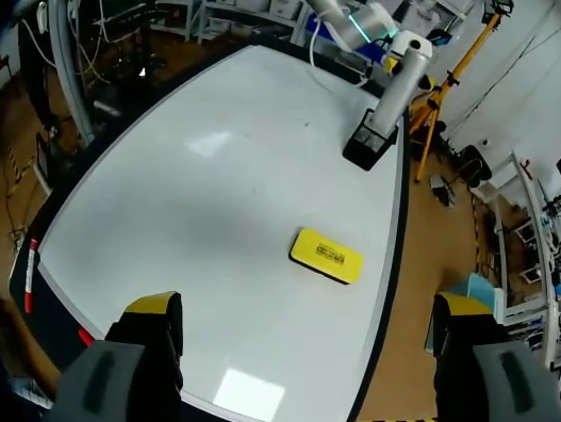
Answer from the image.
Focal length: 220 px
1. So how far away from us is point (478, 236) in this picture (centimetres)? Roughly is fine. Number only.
158
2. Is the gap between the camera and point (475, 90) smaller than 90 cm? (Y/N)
N.
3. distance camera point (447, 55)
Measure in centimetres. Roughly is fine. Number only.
135
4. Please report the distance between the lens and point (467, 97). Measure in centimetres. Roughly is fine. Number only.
155
